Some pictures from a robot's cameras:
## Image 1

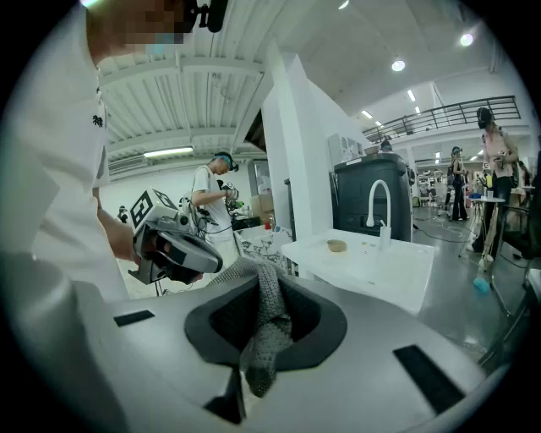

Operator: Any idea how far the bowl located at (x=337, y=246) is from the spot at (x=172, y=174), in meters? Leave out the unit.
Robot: 4.2
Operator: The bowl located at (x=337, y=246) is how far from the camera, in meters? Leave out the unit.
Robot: 0.7
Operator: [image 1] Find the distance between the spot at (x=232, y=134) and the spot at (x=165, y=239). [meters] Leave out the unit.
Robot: 3.2
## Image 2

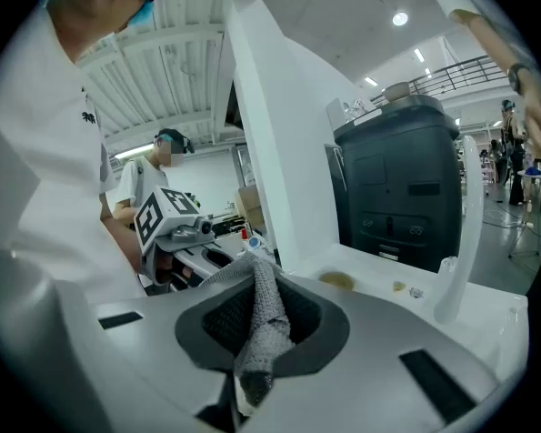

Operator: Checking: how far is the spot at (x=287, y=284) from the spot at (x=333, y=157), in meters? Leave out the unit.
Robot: 1.1
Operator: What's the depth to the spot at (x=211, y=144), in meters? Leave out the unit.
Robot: 3.0
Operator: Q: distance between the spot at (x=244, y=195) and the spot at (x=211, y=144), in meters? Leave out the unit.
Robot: 2.5
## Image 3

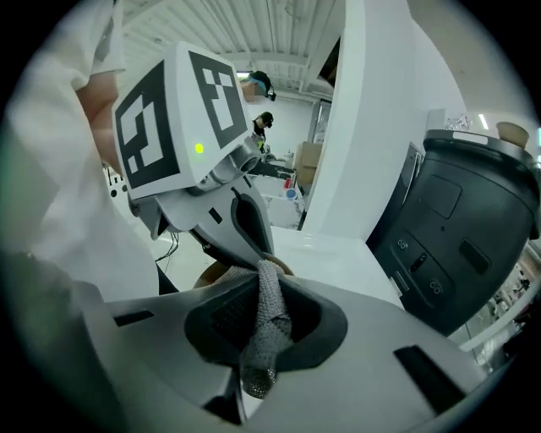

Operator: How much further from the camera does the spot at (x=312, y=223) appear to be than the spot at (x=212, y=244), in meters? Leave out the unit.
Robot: 0.5
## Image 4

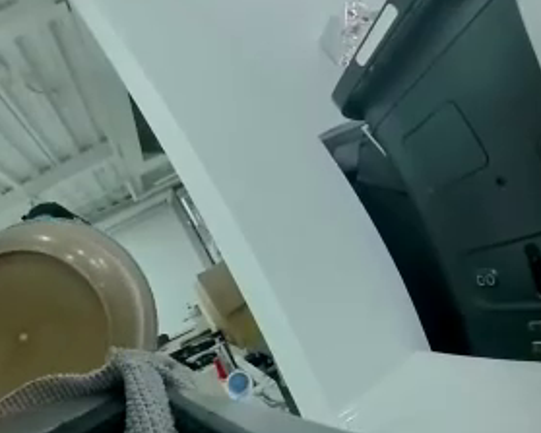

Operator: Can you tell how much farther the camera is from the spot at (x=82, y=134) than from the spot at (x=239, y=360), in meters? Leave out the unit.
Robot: 1.5
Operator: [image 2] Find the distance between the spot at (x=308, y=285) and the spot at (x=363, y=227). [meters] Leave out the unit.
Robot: 0.7
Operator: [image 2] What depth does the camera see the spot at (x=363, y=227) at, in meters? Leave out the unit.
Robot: 0.6
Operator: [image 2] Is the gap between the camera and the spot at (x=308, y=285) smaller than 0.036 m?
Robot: no
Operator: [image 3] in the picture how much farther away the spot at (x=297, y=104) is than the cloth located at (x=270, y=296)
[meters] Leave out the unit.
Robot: 2.4
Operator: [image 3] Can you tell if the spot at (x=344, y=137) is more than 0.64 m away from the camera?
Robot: no
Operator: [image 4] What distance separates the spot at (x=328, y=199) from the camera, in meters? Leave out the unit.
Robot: 0.6
